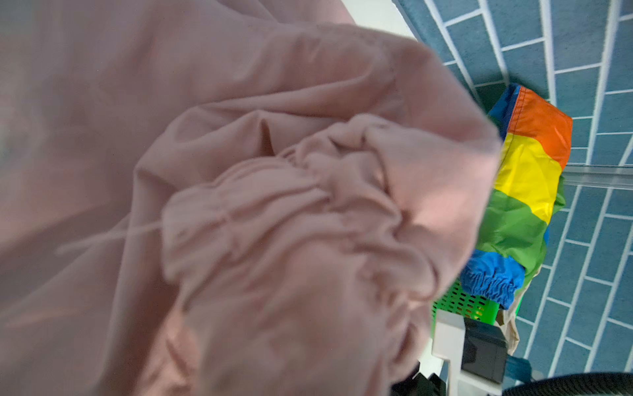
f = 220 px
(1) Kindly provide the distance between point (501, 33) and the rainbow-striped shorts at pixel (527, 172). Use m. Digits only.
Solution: 0.147
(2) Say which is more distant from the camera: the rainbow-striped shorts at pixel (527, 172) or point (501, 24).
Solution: rainbow-striped shorts at pixel (527, 172)
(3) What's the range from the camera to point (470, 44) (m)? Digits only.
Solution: 0.254
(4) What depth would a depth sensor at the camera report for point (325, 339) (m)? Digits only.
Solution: 0.066
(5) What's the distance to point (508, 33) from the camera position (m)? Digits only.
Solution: 0.231
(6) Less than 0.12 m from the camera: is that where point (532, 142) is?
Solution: no
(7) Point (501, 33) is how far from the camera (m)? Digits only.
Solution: 0.233
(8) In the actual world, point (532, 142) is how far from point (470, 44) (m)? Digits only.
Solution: 0.133
